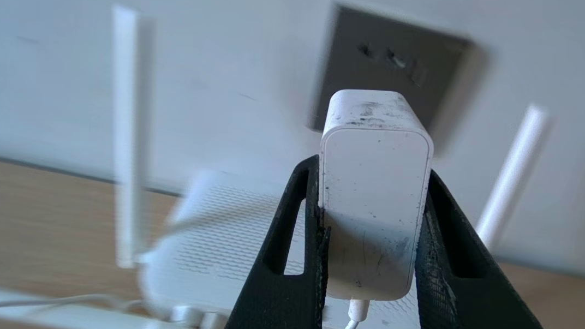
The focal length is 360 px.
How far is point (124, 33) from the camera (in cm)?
24.4
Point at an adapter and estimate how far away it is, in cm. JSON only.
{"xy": [374, 196], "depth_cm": 9.7}
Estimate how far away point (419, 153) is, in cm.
9.2
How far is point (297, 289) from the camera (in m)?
0.08
